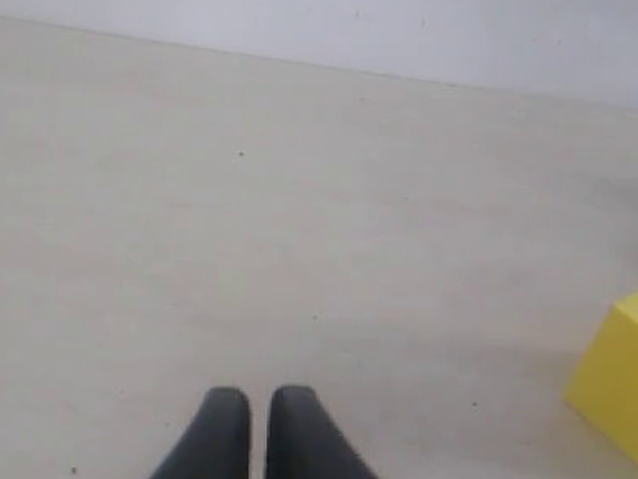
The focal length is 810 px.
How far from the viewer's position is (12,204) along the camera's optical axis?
44.7cm

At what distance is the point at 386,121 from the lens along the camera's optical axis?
616mm

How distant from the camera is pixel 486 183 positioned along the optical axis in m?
0.561

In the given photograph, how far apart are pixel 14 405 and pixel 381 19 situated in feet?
1.461

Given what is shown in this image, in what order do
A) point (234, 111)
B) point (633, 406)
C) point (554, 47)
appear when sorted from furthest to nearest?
point (554, 47)
point (234, 111)
point (633, 406)

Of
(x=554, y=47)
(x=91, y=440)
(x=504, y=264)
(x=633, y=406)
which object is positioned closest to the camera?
(x=91, y=440)

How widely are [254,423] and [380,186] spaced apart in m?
0.440

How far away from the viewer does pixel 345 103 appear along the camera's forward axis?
0.631m

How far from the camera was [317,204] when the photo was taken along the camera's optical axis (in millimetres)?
502

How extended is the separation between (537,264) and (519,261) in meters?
0.011

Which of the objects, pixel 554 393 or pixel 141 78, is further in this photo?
pixel 141 78

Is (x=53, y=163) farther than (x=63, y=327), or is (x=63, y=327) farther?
(x=53, y=163)

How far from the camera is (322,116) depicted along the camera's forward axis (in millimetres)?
606

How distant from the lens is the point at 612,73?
0.691 meters

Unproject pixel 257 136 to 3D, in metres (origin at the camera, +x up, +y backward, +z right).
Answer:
(0.071, -0.562, -0.042)

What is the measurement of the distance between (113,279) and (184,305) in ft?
0.132

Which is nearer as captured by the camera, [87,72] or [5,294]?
[5,294]

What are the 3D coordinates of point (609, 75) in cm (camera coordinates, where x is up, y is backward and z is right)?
(13.4, -69.2, 23.6)

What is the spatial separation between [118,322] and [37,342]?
3.9cm

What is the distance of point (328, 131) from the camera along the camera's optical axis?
587 millimetres

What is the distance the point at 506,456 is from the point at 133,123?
12.97 inches

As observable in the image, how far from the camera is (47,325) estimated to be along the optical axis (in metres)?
0.373

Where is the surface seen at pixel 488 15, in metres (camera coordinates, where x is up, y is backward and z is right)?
(0.176, -0.658, 0.132)
